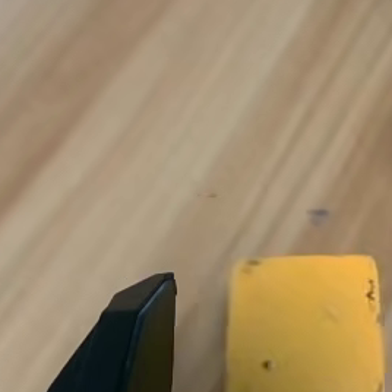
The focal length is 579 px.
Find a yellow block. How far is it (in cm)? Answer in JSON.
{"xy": [306, 362], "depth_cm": 13.8}
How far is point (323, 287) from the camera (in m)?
0.14
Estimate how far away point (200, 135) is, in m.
0.21
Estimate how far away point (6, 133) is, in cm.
21.5
